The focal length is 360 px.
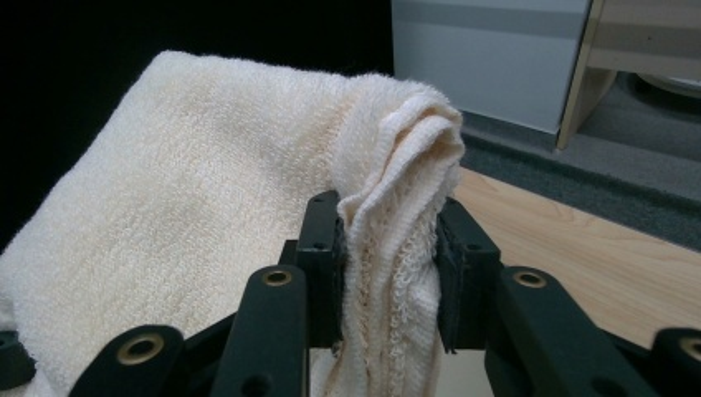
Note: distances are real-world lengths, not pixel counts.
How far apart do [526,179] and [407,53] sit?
654 millimetres

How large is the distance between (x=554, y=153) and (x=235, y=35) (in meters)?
1.11

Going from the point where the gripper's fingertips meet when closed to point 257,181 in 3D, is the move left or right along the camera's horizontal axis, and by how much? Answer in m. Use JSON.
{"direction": "left", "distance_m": 0.039}

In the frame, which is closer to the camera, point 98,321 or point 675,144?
point 98,321

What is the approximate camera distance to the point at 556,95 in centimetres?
118.4

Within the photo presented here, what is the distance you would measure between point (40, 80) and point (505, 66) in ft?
4.15

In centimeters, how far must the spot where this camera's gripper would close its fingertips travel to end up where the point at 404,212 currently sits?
2.8

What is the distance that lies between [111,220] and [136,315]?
3.6 centimetres

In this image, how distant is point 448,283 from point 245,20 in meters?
1.00

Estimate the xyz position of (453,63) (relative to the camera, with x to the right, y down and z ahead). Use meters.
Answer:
(0.387, -0.501, 1.320)

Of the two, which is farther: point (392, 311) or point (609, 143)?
point (609, 143)

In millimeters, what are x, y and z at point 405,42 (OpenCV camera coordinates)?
(217, -602, 1368)

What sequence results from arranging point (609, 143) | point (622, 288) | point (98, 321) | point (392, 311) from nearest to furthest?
point (392, 311), point (98, 321), point (622, 288), point (609, 143)

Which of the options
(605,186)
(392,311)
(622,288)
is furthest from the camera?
(605,186)

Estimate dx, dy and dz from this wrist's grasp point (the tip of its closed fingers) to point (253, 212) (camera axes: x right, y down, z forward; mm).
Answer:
(-40, -4, 4)

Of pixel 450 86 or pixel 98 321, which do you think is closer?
pixel 98 321

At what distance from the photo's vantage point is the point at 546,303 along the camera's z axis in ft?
0.21

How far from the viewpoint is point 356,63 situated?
1231 millimetres

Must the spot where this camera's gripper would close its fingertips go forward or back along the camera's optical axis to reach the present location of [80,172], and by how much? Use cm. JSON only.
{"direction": "forward", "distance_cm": 2.2}

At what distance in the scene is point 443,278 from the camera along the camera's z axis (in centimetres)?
8.3

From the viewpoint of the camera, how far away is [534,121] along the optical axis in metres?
1.29

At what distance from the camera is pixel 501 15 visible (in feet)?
3.67

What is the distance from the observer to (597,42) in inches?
40.70

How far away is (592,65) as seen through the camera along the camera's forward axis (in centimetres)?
107.8

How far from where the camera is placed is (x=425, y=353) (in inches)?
3.31

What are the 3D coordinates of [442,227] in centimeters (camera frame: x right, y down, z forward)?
(2.2, 0.7, 8.6)
